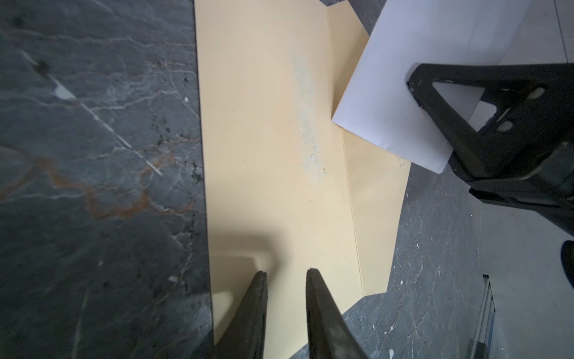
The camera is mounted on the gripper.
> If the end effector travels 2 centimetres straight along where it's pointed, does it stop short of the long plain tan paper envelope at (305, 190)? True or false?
true
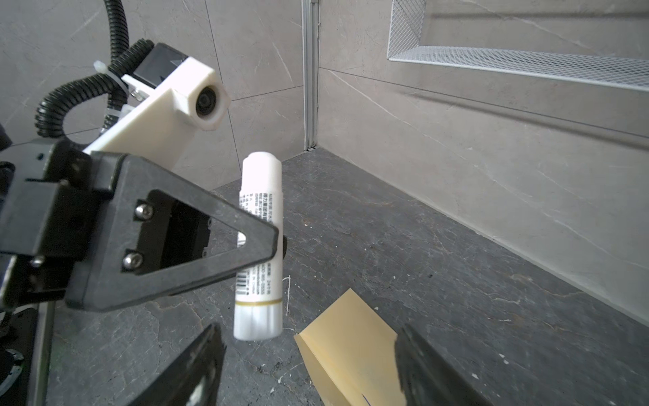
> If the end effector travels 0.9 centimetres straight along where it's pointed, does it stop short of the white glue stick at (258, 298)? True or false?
true
